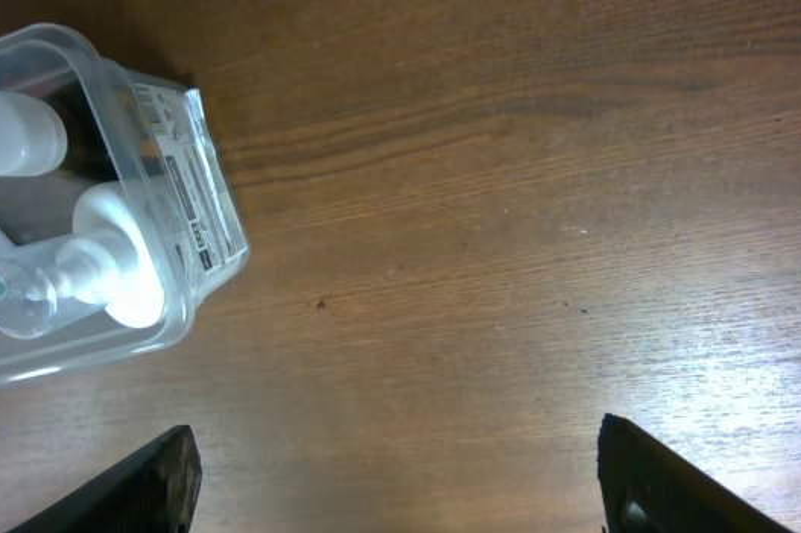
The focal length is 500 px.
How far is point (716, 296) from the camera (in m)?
0.264
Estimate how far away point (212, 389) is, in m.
0.332
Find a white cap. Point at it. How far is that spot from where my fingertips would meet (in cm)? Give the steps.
Where the fingertips would meet: pixel (377, 452), depth ≈ 9.5 cm
White cap: pixel (9, 129), depth ≈ 17.6 cm
Ahead = object depth − fingertip depth = 17.6 − 9.5 = 8.1 cm
Right of the fingertips ≈ -13.3 cm
Down from the fingertips ≈ -8.6 cm
Total distance = √(ahead² + right² + down²) = √(8.1² + (-13.3)² + (-8.6)²) = 17.8 cm
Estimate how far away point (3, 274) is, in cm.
16.3
